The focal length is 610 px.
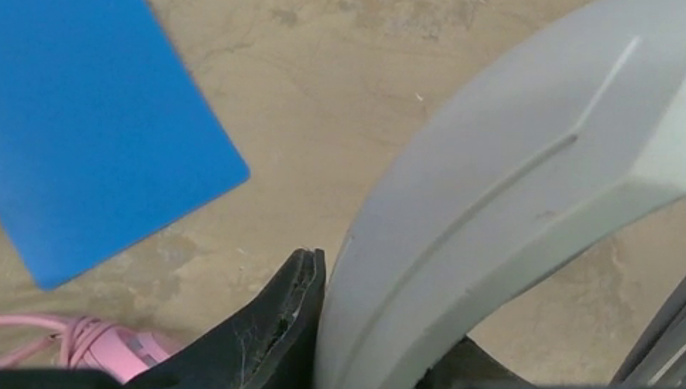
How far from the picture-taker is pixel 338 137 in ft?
1.651

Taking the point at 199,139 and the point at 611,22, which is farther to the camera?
the point at 199,139

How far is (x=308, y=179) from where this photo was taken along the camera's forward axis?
486 mm

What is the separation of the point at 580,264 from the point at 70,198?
16.55 inches

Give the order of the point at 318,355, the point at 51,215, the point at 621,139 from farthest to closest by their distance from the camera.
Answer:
the point at 51,215, the point at 318,355, the point at 621,139

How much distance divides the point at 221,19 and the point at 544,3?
336 millimetres

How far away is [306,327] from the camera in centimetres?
9.9

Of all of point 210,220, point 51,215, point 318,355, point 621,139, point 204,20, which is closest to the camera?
point 621,139

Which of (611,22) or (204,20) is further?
(204,20)

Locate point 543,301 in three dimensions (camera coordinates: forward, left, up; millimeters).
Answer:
(518, -173, -92)

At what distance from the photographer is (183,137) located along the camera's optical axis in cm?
46.1

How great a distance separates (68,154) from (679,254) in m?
0.545

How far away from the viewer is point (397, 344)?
72mm

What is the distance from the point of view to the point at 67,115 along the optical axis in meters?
0.438

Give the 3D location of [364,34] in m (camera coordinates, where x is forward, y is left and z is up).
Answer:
(0.538, -0.020, 0.143)

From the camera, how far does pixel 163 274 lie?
43.7cm

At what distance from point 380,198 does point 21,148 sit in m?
0.403

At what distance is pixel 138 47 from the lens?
46.4 cm

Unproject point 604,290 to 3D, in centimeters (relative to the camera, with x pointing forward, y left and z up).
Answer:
(53.9, -23.7, -8.6)

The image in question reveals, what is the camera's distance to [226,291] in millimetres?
445

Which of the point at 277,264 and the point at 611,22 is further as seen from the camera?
the point at 277,264

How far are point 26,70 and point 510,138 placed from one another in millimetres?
445

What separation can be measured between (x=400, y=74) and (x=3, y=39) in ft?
1.006
